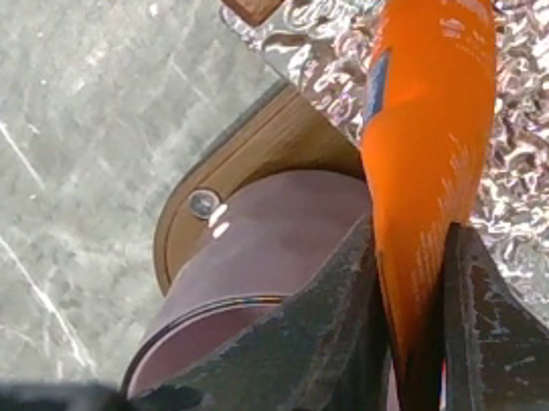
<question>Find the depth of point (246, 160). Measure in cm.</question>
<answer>31.5</answer>
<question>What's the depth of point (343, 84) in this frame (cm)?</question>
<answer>22.9</answer>
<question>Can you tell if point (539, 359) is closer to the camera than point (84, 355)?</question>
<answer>yes</answer>
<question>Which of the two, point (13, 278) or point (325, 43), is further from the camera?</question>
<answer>point (13, 278)</answer>
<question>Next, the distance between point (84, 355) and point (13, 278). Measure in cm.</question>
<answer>4.5</answer>
